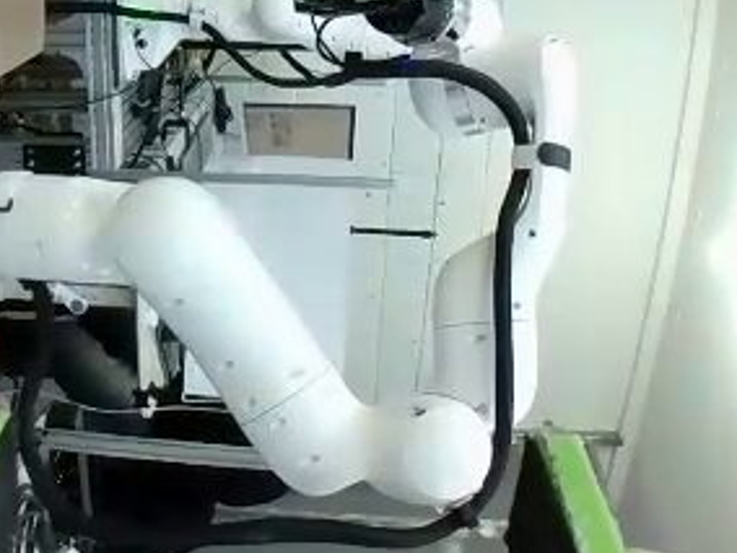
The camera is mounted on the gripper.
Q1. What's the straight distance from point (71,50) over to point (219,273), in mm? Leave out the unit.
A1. 1240

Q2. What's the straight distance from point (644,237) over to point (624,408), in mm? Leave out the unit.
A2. 805

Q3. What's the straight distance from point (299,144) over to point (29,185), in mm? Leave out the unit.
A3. 2025

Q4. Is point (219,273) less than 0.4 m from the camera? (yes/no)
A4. no

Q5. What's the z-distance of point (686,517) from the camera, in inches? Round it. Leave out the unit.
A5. 137

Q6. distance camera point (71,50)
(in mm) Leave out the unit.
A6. 1910

